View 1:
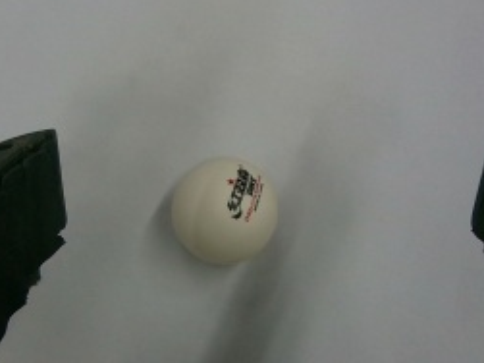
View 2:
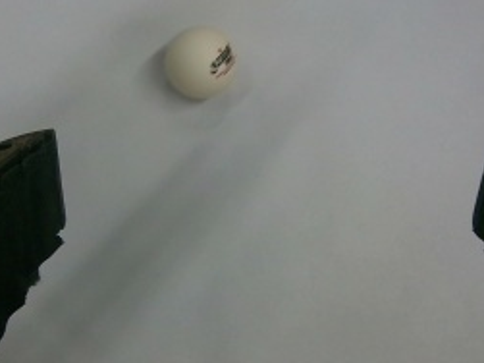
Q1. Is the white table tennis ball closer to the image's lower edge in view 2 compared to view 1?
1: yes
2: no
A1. 2

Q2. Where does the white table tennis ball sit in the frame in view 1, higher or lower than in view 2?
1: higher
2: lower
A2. 2

